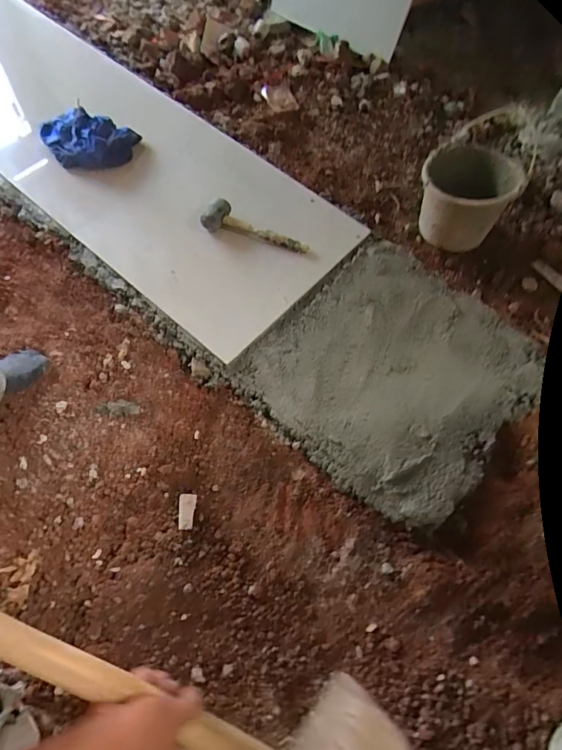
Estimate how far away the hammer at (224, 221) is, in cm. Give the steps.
Edges: (213, 202), (306, 254)
Physical size parallel to the image plane: about 29.3 cm
Size in the image = sqrt((306 - 213)^2 + (254 - 202)^2) = 107 px
Focal length: about 430 px
Distance = focal length * physical size / size in the image = 430 * 29.3 / 107 = 117.7 cm
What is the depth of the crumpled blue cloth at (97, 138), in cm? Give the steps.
Edges: (40, 138), (141, 138)
Physical size parallel to the image plane: about 30.5 cm
Size in the image = 141 - 40 = 101 px
Distance = focal length * physical size / size in the image = 430 * 30.5 / 101 = 129.9 cm
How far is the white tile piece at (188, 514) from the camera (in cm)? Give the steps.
Edges: (188, 493), (186, 531)
Physical size parallel to the image plane: about 7.8 cm
Size in the image = sqrt((188 - 186)^2 + (531 - 493)^2) = 38 px
Distance = focal length * physical size / size in the image = 430 * 7.8 / 38 = 88.3 cm
